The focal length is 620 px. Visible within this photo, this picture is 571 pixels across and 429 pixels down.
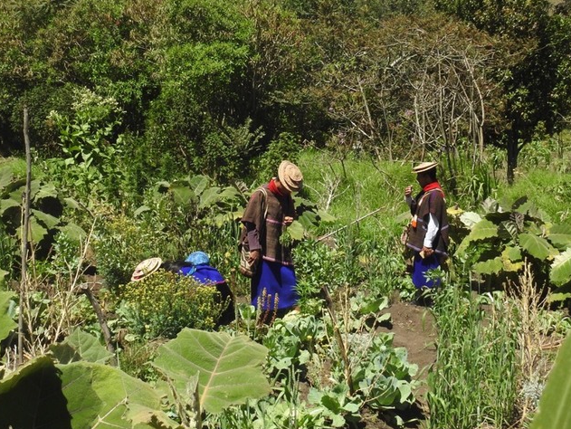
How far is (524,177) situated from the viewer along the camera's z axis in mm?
10436

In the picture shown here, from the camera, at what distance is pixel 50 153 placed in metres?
15.8

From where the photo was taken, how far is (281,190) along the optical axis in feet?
18.4

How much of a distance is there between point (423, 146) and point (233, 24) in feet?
18.3

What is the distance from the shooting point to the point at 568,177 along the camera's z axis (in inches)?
383

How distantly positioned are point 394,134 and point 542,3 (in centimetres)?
622

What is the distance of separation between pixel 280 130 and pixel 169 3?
389 centimetres

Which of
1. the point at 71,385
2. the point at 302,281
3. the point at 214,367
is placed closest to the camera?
the point at 71,385

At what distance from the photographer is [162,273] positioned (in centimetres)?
504

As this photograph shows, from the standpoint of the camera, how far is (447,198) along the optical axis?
908 cm

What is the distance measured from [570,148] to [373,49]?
14.7ft

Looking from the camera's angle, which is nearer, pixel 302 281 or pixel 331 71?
pixel 302 281

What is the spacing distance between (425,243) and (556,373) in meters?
5.87

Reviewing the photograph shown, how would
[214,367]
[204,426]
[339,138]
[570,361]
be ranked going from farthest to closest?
[339,138] > [204,426] > [214,367] > [570,361]

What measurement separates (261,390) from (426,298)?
509 cm

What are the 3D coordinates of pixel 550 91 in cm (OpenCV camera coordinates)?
(699, -324, 1645)

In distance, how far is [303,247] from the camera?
20.5ft

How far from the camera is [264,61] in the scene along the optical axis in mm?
14446

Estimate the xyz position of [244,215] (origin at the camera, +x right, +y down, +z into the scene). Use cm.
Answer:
(-37, 1, 560)

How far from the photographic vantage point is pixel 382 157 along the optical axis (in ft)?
40.1

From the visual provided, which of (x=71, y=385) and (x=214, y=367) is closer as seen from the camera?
(x=71, y=385)

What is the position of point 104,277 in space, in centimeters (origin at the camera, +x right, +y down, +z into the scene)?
(-171, 59, 583)

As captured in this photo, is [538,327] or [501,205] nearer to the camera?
[538,327]
